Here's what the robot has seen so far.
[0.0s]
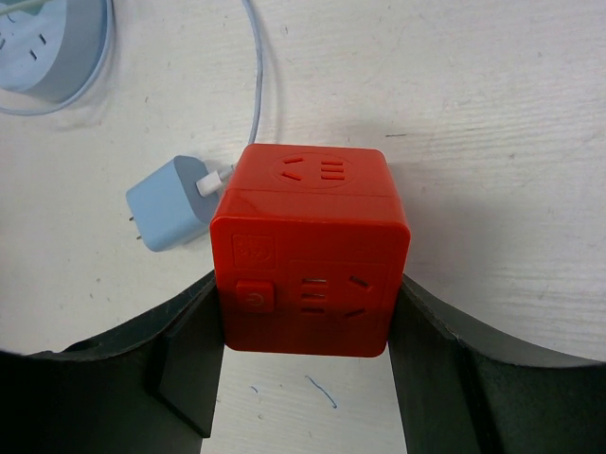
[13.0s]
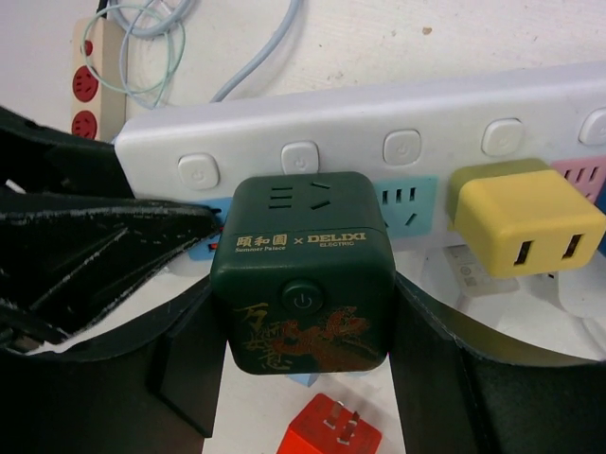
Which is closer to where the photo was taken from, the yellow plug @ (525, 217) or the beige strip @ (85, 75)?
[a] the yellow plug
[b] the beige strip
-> a
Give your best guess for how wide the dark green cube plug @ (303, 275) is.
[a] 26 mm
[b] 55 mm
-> b
